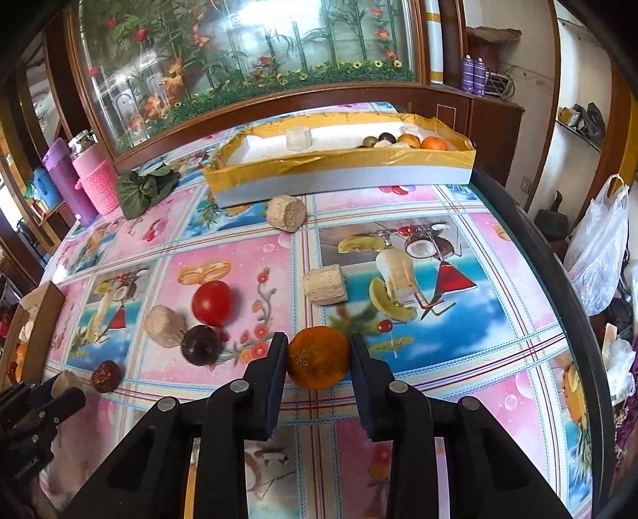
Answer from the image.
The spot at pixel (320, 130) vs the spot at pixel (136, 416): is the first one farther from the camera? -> Yes.
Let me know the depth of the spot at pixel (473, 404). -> Along the camera's viewing axis, the spot at pixel (473, 404) is 62mm out.
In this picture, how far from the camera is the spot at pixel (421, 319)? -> From the lens, the spot at pixel (421, 319) is about 141mm away.
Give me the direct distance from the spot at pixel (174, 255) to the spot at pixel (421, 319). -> The direct distance between the spot at pixel (174, 255) and the spot at pixel (421, 319) works out to 226mm.
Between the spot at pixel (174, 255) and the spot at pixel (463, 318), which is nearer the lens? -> Looking at the spot at pixel (463, 318) and the spot at pixel (174, 255), the camera sits closer to the spot at pixel (463, 318).
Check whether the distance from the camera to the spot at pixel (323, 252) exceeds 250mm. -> No.
